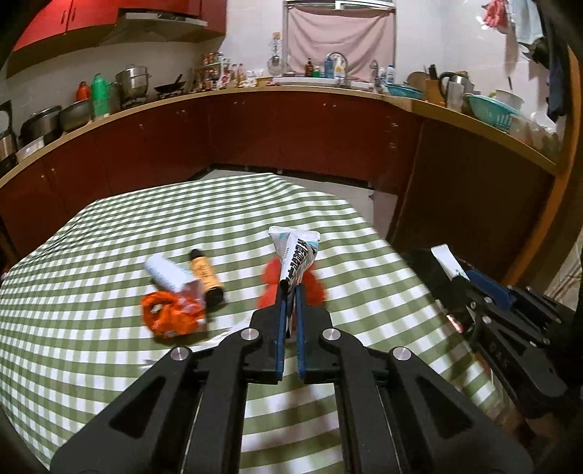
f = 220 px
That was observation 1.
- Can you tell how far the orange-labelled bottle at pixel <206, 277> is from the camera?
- 20.6 centimeters
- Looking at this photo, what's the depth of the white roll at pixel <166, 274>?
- 20.0 centimeters
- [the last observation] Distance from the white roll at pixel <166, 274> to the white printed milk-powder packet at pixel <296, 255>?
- 15.0 centimeters
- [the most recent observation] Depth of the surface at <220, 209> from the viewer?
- 36.3 centimeters
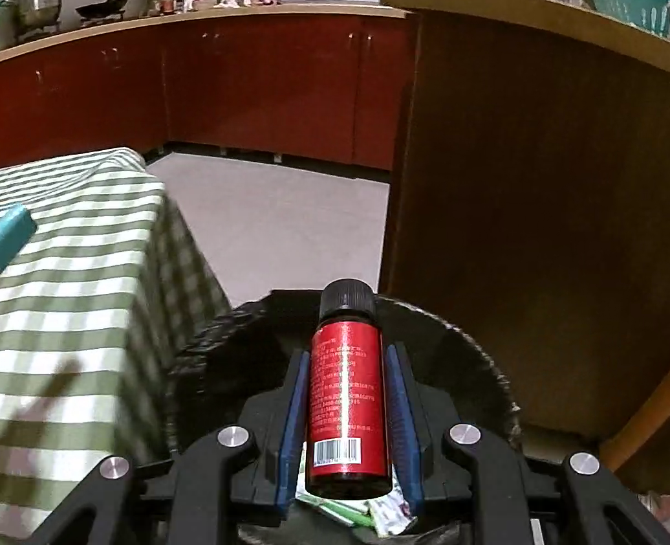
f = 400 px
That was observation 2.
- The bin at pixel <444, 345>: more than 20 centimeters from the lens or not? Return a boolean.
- true
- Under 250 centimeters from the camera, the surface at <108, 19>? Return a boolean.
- true
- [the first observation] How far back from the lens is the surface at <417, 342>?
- 16.9 centimeters
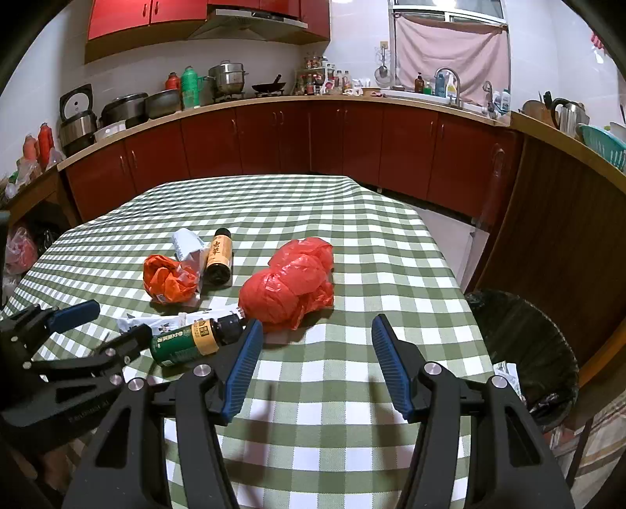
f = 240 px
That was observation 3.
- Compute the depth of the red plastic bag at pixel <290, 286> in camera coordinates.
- 15.3 centimeters
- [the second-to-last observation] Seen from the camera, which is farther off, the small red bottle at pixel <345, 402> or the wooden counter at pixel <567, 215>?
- the wooden counter
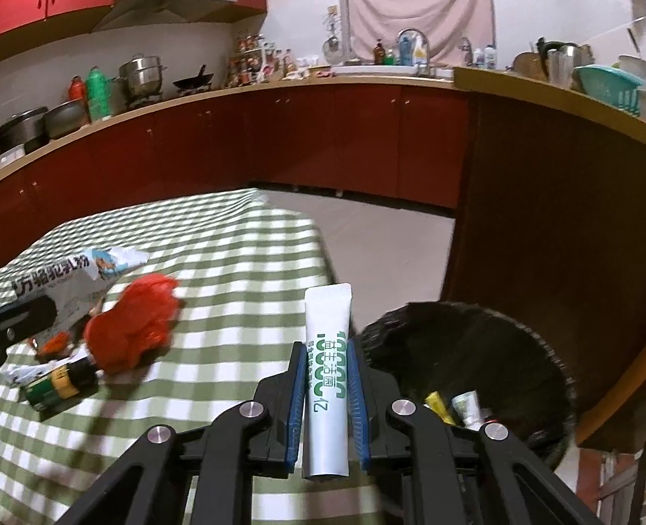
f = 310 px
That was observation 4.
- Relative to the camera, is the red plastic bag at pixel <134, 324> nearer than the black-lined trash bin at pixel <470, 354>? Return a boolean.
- true
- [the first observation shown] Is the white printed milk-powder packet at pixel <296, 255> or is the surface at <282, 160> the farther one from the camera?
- the surface at <282, 160>
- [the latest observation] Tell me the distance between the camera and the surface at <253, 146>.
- 193.7 centimeters
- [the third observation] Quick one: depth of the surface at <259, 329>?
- 11.4 centimeters
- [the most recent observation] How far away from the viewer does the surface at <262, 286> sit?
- 24.5 centimeters
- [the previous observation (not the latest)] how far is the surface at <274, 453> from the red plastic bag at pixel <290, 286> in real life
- 10.5 centimeters
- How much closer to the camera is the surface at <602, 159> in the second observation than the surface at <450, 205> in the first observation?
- 14.6 centimeters
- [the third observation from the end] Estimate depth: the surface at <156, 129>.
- 182.9 centimeters
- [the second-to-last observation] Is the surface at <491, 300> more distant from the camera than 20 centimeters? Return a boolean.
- true
